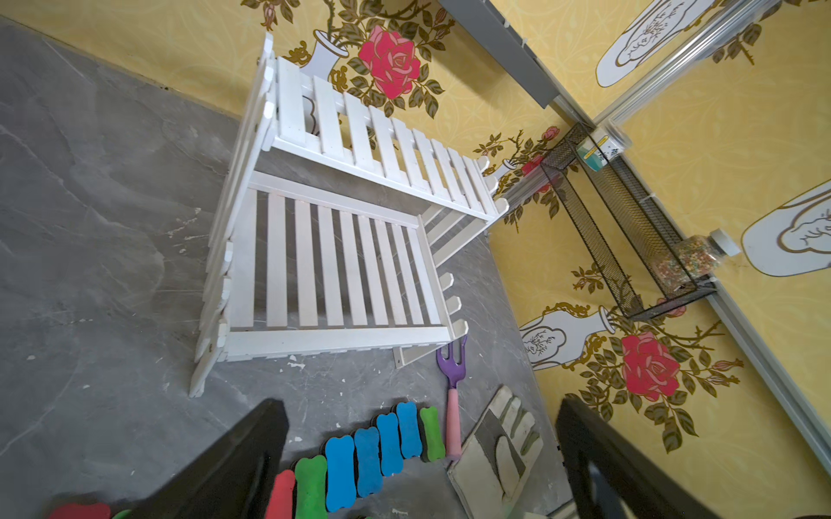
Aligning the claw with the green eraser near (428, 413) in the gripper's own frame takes 1.9 centimetres to the right and 35.1 centimetres down.
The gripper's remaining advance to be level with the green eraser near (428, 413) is 25.1 centimetres.
